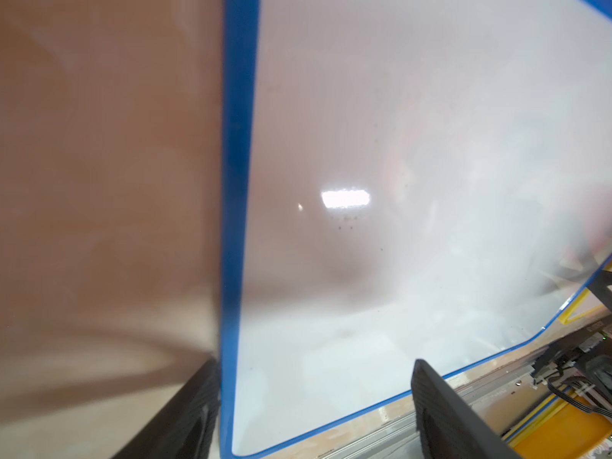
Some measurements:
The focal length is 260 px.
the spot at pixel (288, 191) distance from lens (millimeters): 66
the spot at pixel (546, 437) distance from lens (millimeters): 614
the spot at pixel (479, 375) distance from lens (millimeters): 251
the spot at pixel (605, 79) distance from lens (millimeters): 78
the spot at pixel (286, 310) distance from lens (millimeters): 93
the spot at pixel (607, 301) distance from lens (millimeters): 213
